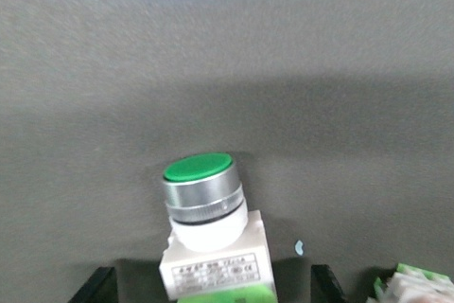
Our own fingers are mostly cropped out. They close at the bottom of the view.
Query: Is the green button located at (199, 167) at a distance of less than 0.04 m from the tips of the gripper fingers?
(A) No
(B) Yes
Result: (A) No
